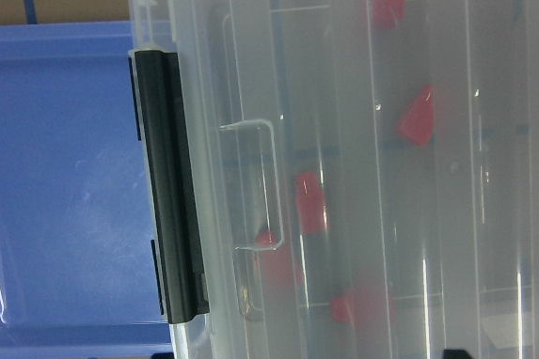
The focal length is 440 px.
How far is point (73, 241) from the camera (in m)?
0.456
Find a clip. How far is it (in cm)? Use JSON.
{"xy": [171, 188], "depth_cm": 27.2}
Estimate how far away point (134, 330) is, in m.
0.464
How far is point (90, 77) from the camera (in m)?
0.431
